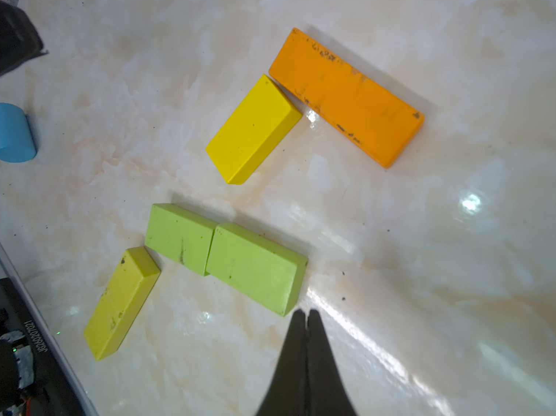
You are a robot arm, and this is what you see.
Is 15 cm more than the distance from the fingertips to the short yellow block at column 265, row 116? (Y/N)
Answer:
Y
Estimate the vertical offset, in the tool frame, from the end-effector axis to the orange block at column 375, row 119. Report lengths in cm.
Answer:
up: 6.3 cm
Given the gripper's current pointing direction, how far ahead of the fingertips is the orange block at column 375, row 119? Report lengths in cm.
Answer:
approx. 6.0 cm
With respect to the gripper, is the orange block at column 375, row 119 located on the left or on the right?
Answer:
right
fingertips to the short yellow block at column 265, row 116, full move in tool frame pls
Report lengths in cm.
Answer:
left: 2.8 cm / up: 5.9 cm / forward: 8.4 cm
